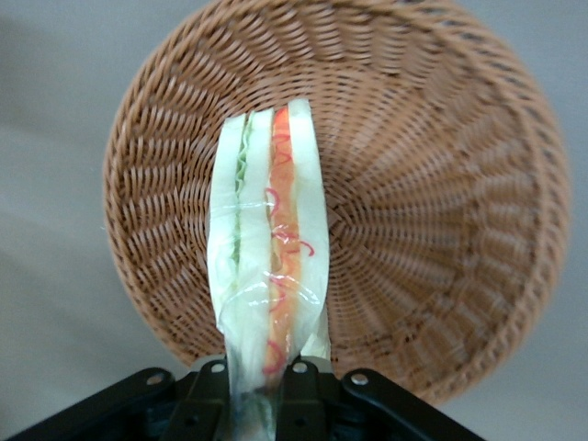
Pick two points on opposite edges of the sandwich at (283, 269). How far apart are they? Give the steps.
Real size ≈ 4.5 cm
Endpoints: (208, 269), (328, 269)
Apparent size = 328 - 208 = 120 px
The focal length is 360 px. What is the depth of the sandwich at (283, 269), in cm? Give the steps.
Distance from the camera = focal length * real size / apparent size = 360 * 4.5 / 120 = 13.5 cm
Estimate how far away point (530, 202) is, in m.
0.20
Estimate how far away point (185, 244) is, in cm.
29.2
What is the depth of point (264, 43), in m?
0.22
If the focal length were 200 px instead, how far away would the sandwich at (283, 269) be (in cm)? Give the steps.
Distance from the camera = focal length * real size / apparent size = 200 * 4.5 / 120 = 7.5 cm
